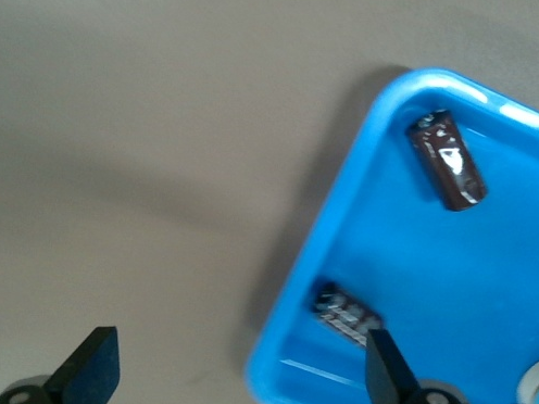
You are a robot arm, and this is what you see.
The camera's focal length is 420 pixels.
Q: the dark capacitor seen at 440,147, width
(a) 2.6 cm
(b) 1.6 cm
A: a
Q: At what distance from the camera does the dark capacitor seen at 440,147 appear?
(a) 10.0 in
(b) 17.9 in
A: a
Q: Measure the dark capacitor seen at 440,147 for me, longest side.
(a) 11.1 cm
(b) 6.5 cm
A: b
